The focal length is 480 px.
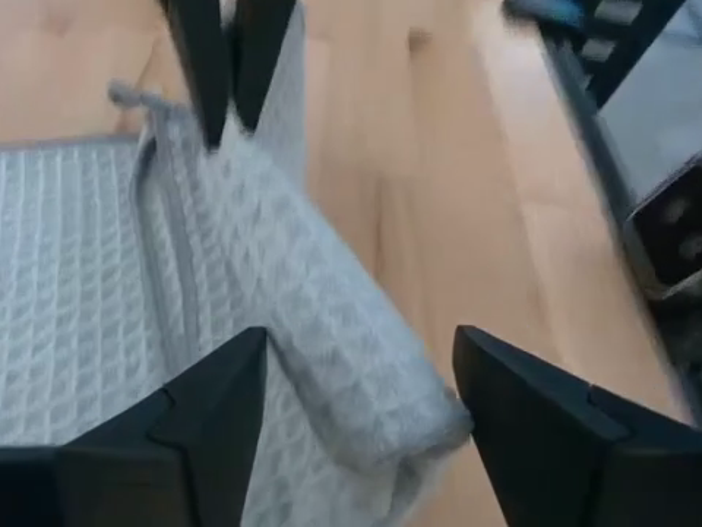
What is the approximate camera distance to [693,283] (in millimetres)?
178

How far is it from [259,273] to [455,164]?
0.149 meters

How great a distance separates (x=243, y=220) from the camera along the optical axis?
0.387 feet

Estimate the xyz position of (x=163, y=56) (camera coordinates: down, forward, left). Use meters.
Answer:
(-0.109, 0.242, 0.099)

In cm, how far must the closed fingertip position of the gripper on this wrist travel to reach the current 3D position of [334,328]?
1.4

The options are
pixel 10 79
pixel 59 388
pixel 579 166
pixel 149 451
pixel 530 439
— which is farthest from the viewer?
pixel 579 166

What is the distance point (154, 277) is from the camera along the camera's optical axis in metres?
0.166

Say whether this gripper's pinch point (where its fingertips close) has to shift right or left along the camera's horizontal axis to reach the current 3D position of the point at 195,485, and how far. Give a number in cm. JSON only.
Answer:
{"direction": "left", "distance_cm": 2.3}

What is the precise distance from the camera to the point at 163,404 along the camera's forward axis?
0.218ft

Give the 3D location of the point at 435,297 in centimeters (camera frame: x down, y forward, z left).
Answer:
(1.3, 18.5, -3.2)

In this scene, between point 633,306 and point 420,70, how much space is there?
0.168 metres

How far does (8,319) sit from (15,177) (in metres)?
0.066

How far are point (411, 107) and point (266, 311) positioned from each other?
0.179 meters

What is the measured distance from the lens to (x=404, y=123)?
0.245 m

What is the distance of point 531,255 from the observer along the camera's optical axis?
20.8cm

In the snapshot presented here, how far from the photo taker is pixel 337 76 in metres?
0.258

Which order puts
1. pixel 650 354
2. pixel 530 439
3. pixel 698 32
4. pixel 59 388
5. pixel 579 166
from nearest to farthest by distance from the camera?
pixel 530 439
pixel 59 388
pixel 650 354
pixel 579 166
pixel 698 32

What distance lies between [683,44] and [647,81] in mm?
431

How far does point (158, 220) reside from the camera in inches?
7.15

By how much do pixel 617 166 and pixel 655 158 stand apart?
1.644 meters

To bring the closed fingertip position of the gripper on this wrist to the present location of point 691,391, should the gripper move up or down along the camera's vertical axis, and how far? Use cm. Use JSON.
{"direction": "down", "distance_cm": 2.7}

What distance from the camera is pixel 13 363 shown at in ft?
0.458

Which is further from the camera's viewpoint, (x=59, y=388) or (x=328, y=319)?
(x=59, y=388)

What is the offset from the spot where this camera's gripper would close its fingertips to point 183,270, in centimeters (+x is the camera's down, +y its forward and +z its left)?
(-1.8, 6.0, 6.4)

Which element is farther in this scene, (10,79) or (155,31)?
(155,31)

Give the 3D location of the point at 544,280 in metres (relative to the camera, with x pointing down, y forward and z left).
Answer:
(0.007, 0.201, -0.080)

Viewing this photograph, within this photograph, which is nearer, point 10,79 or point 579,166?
point 10,79
